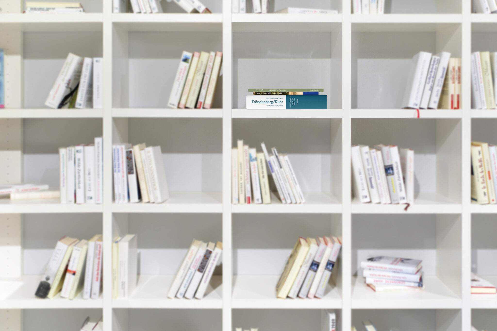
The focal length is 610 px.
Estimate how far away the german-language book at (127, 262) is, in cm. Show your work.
Edge pixels: (127, 234), (127, 297)
Physical size ≈ 24.4 cm
Apparent size = 297 - 234 = 63 px
Distance from the camera = focal length · physical size / apparent size = 610 · 24.4 / 63 = 236.3 cm
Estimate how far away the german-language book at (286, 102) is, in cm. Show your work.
Edge pixels: (245, 101), (326, 101)
Physical size ≈ 31.8 cm
Apparent size = 326 - 245 = 81 px
Distance from the camera = focal length · physical size / apparent size = 610 · 31.8 / 81 = 239.5 cm
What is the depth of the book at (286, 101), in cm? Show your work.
Edge pixels: (246, 101), (326, 101)
Physical size ≈ 31.6 cm
Apparent size = 326 - 246 = 80 px
Distance from the camera = focal length · physical size / apparent size = 610 · 31.6 / 80 = 240.9 cm
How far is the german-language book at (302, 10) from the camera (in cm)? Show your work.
Edge pixels: (275, 11), (338, 12)
Physical size ≈ 24.8 cm
Apparent size = √((338 - 275)² + (12 - 11)²) = 63 px
Distance from the camera = focal length · physical size / apparent size = 610 · 24.8 / 63 = 240.1 cm
